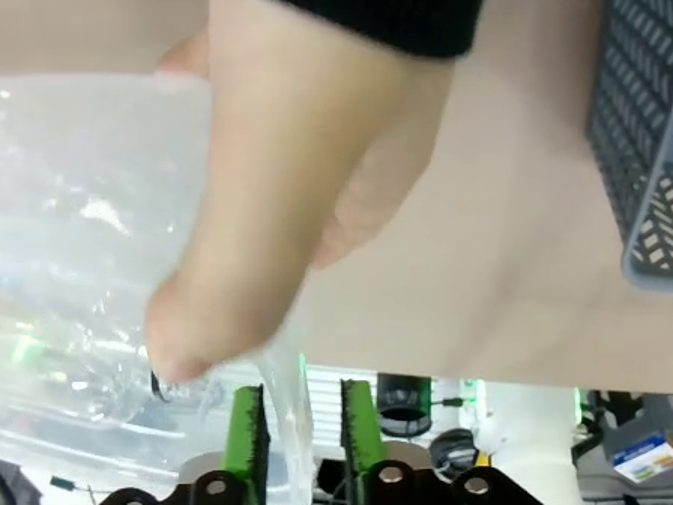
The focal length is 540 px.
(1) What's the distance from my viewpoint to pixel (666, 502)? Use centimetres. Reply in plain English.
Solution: The distance from the camera to pixel (666, 502) is 218.0 centimetres.
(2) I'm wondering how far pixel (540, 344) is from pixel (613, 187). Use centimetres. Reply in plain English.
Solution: Straight-line distance, pixel (613, 187) to pixel (540, 344): 23.9 centimetres.
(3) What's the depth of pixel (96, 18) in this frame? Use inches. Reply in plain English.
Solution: Looking through the camera, pixel (96, 18) is about 12.6 inches away.
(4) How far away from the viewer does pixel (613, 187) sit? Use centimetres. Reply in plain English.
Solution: The camera sees pixel (613, 187) at a depth of 29.5 centimetres.
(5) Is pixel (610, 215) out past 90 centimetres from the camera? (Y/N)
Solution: N
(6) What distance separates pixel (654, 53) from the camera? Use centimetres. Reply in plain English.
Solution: The distance between the lens and pixel (654, 53) is 23.1 centimetres.
